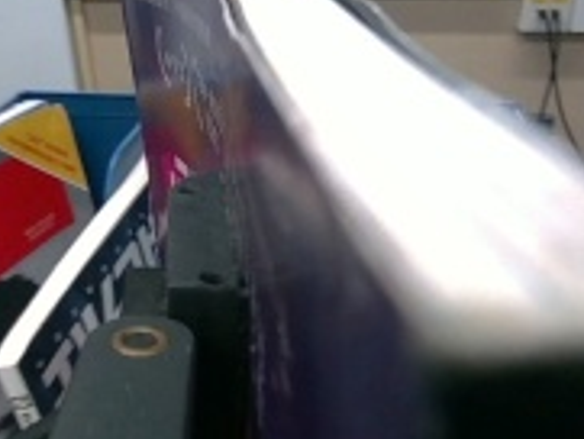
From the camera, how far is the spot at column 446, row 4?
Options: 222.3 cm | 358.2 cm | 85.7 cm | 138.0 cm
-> 138.0 cm
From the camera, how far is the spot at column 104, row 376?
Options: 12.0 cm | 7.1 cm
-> 7.1 cm
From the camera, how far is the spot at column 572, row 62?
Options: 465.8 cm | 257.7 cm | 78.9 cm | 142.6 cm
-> 142.6 cm
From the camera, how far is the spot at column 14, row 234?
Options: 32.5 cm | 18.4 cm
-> 32.5 cm
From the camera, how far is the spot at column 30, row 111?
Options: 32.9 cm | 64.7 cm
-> 32.9 cm
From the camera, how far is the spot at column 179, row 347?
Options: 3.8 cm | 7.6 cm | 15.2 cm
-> 7.6 cm
